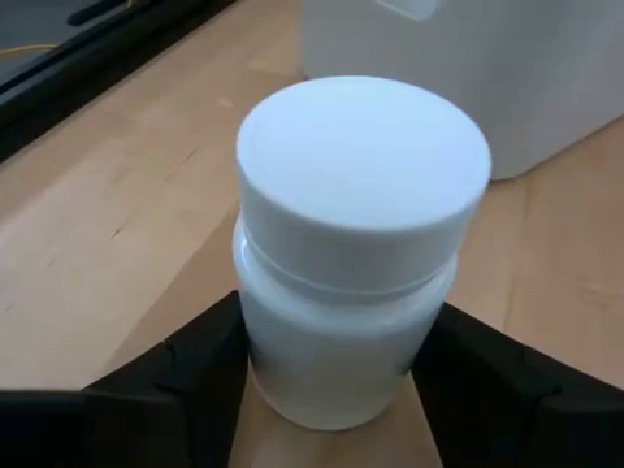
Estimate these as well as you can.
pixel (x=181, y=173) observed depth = 0.16 m
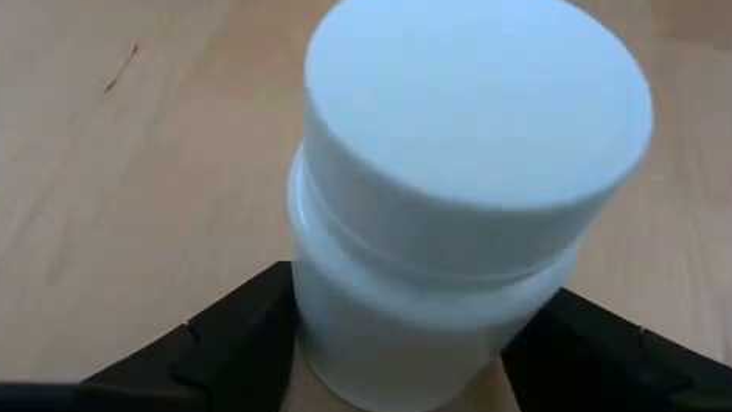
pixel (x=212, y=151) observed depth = 0.13 m
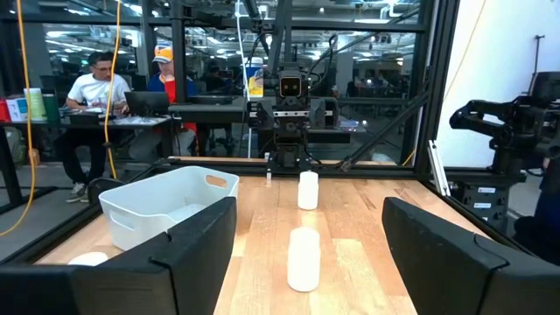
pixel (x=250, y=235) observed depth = 0.48 m
